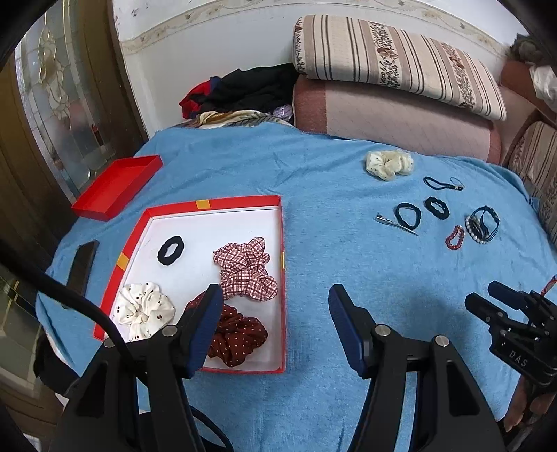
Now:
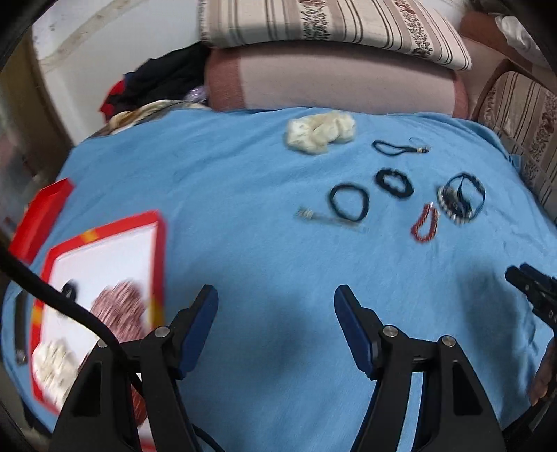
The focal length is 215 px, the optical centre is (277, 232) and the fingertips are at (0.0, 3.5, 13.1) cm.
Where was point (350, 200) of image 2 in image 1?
[408, 215]
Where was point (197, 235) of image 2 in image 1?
[304, 221]
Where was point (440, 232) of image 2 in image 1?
[464, 245]
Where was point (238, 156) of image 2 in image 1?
[330, 172]
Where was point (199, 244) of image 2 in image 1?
[306, 228]
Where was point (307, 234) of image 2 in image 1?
[382, 232]
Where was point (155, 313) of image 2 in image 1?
[281, 265]
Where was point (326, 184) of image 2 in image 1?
[393, 202]
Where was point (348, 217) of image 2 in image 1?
[406, 225]
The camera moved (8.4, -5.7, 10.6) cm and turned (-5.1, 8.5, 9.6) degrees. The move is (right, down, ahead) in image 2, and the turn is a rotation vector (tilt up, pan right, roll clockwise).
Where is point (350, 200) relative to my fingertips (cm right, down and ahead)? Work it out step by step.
Same point in image 1: (408, 215)
Lens distortion: too large to triangulate
Depth by eye ~ 25.3 cm
Right of the camera ~ 9.1 cm
Down from the camera ~ -4.0 cm
Offset = (right, down, depth) - fingertips = (9.1, -4.0, 25.3) - (0.0, 3.5, 13.1) = (9.1, -7.5, 12.2) cm
Between the fingers? no
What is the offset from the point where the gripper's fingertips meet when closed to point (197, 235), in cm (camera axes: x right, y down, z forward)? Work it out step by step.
Same point in image 1: (304, 221)
Lens distortion: too large to triangulate
Depth by eye ~ 23.9 cm
Right of the camera ~ -9.4 cm
Down from the camera ~ 0.4 cm
Offset = (right, down, depth) - fingertips = (-9.4, 0.4, 23.9) - (0.0, 3.5, 13.1) = (-9.4, -3.1, 10.8) cm
Between the fingers? no
